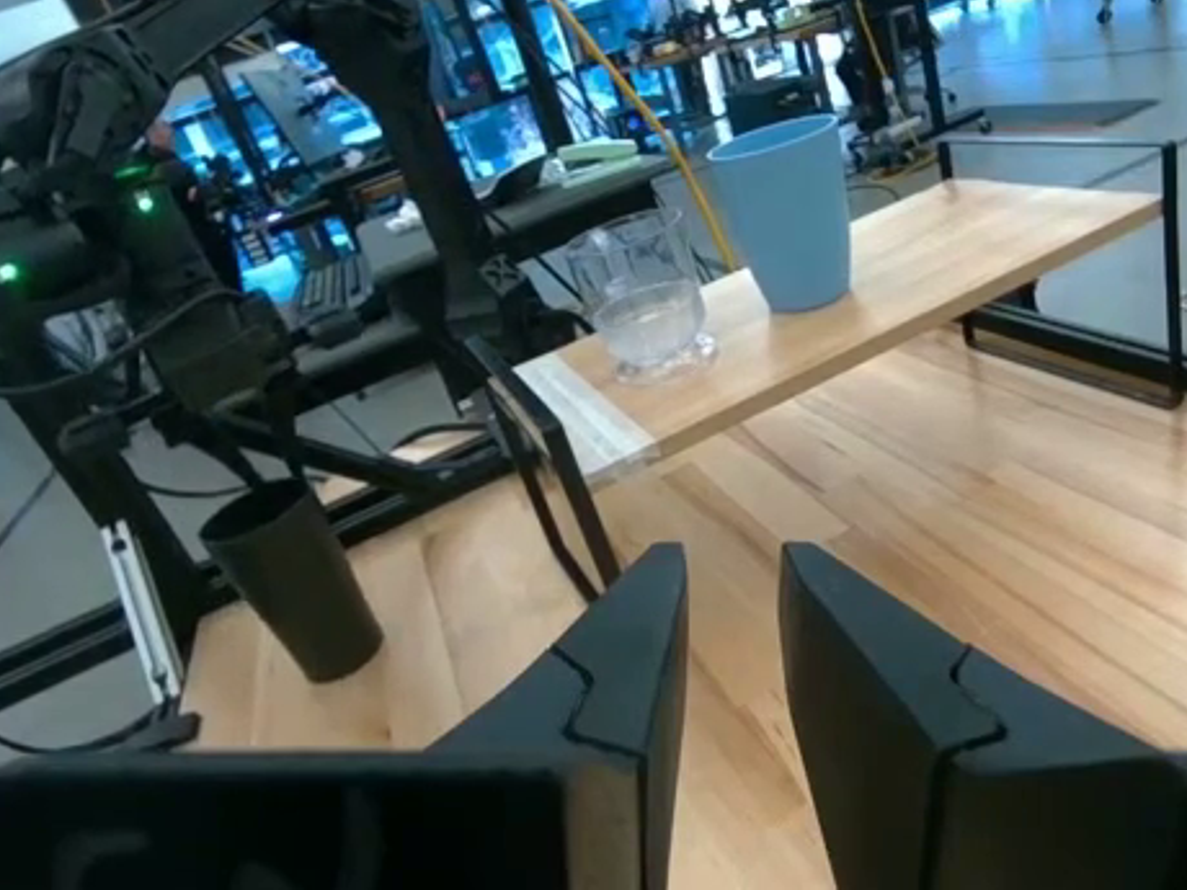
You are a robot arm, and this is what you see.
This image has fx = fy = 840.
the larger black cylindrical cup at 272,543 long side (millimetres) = 144
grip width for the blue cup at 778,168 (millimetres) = 72
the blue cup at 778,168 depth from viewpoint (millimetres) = 475
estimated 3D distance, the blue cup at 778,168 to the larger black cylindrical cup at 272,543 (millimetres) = 395
